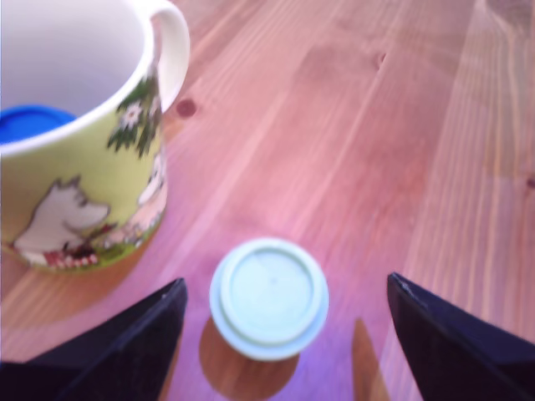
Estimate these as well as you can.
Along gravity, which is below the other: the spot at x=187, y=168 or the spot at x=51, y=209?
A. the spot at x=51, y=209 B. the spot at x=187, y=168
B
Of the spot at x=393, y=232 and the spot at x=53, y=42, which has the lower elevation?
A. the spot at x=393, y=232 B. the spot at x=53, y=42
A
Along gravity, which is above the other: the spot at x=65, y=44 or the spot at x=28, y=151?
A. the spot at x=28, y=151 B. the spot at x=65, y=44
A
